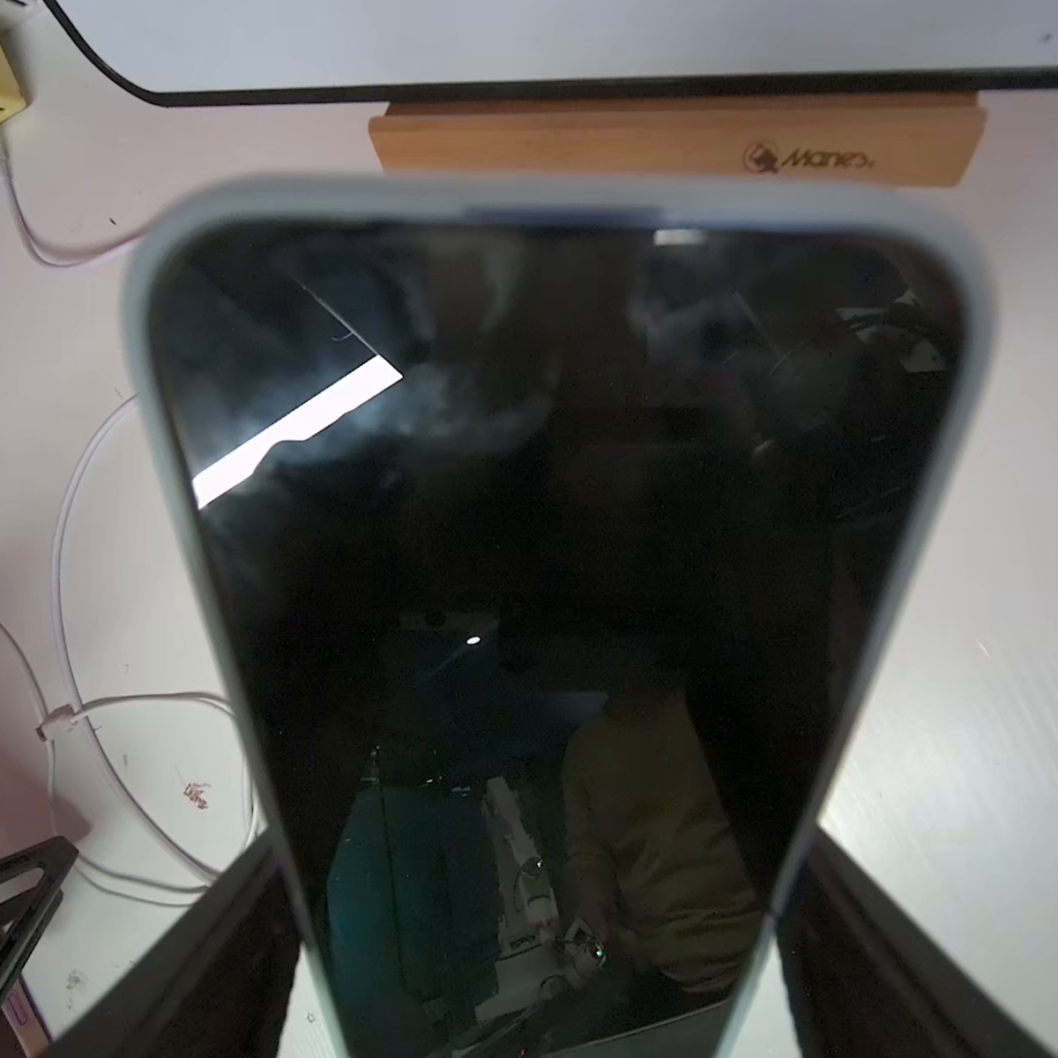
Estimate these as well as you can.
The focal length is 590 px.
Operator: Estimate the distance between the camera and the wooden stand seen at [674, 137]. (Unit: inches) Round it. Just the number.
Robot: 7
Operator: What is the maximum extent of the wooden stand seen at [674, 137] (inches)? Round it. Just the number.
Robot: 8
